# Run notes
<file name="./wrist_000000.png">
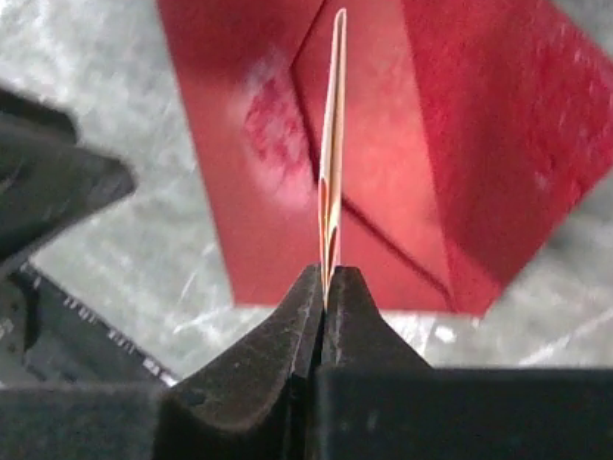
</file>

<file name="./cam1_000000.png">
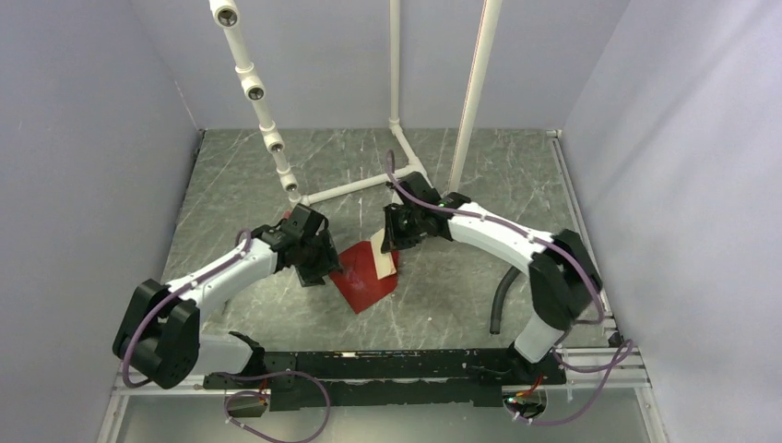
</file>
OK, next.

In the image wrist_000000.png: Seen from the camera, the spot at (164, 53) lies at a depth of 281 mm.
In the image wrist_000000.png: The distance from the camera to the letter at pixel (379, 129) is 235 mm.
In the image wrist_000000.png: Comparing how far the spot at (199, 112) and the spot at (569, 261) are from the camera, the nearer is the spot at (569, 261).
